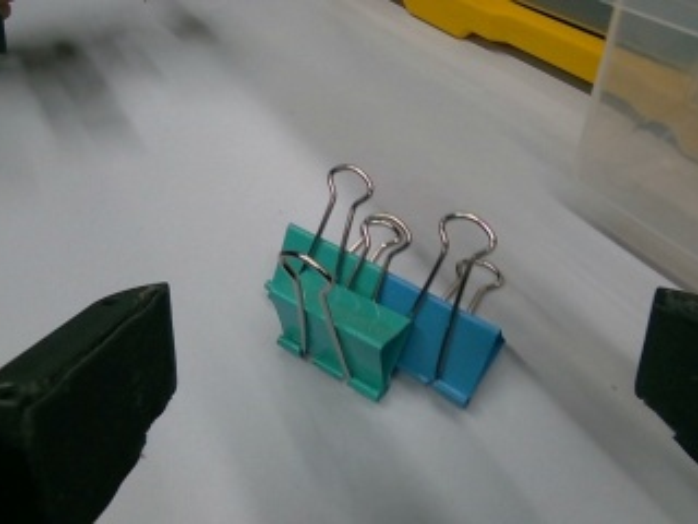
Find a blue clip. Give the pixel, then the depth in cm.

x=446, y=341, 15cm

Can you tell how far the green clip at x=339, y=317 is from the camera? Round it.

15cm.

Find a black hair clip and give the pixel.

Not in the image.

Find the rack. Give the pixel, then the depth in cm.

No rack in this image.

